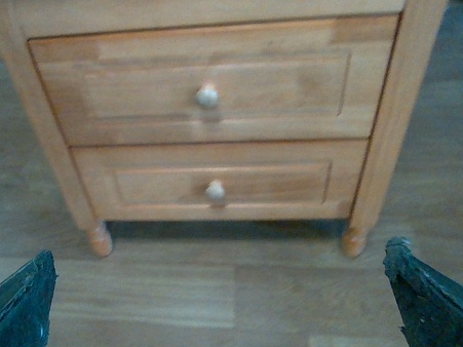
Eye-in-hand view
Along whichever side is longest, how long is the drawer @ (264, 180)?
approximately 0.365 m
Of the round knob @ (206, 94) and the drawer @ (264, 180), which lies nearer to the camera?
the round knob
